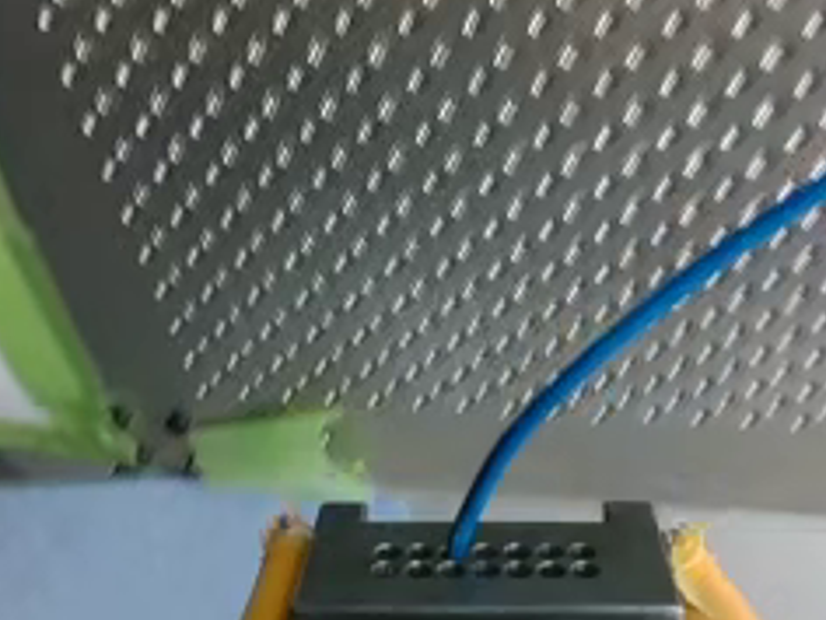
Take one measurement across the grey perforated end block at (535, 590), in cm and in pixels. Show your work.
True size ~ 4.0 cm
Edges: (295, 590), (677, 590)
Size in the image = 677 - 295 = 382 px
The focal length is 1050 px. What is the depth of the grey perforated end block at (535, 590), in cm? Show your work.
Distance from the camera = focal length * true size / size in the image = 1050 * 4.0 / 382 = 11.0 cm
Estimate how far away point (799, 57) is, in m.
0.313
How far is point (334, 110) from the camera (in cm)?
35.5
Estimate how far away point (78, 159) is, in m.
0.386
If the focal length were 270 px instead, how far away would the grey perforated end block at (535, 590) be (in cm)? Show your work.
Distance from the camera = focal length * true size / size in the image = 270 * 4.0 / 382 = 2.8 cm
